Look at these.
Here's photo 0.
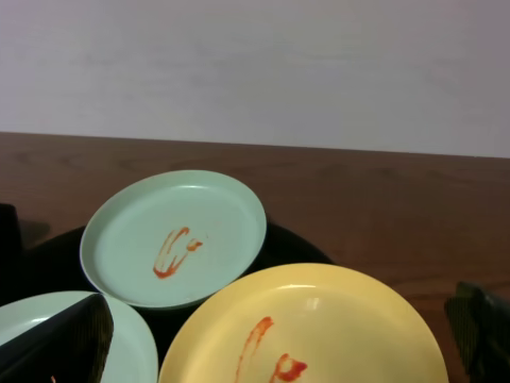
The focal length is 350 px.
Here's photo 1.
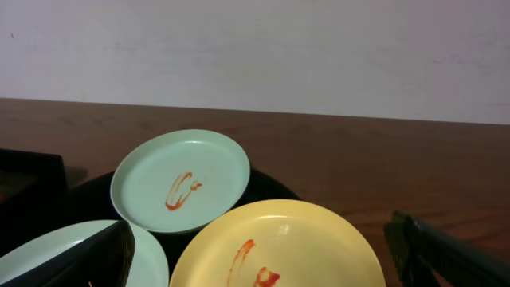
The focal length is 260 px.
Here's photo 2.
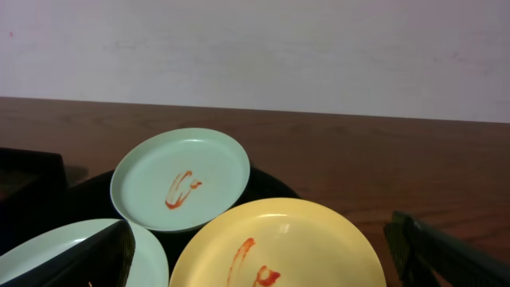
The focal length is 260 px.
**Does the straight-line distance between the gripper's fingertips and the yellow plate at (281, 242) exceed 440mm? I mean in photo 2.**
no

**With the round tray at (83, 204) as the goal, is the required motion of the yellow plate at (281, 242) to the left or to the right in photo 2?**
left

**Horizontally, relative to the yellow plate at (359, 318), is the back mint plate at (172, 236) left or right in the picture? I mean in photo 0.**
left

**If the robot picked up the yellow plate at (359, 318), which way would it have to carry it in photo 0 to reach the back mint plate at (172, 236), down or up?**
up

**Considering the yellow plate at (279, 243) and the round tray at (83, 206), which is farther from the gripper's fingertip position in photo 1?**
the round tray

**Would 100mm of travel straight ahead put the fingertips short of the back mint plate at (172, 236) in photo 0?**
yes

